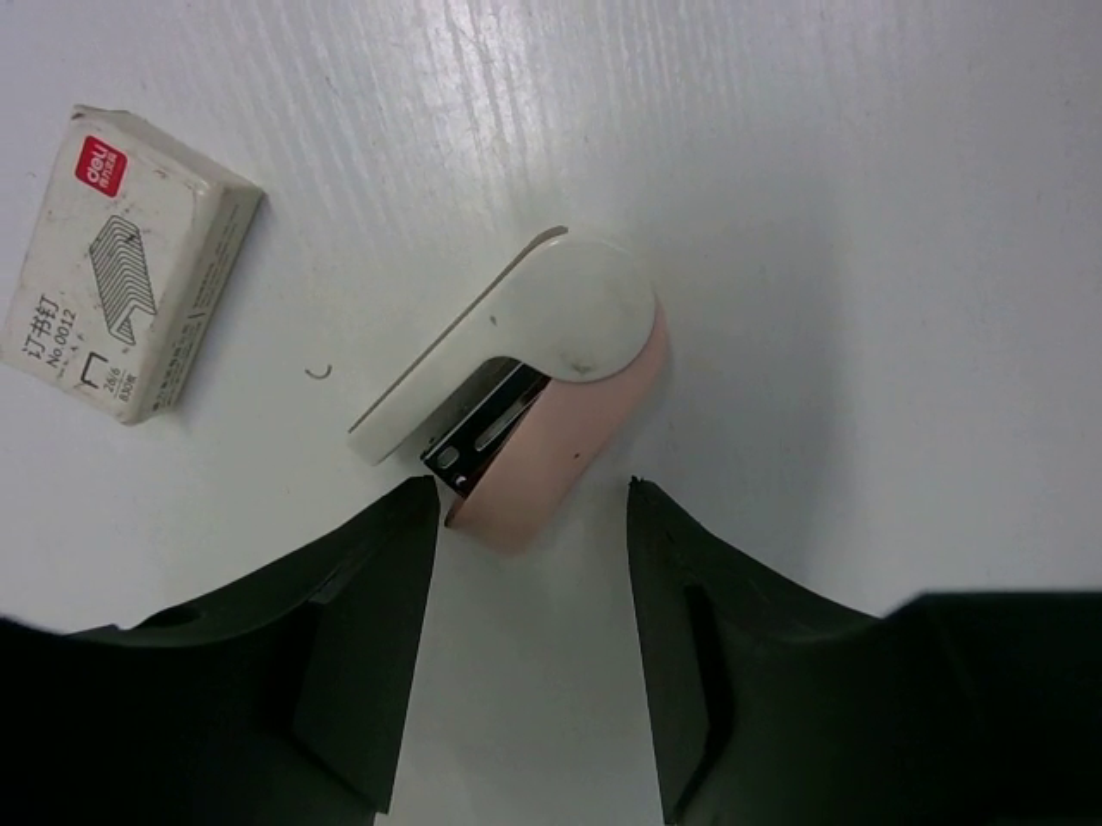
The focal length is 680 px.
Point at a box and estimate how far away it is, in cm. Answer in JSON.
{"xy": [143, 219], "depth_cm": 12.4}
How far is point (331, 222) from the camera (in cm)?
13.7
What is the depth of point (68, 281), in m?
0.128
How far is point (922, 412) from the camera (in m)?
0.145
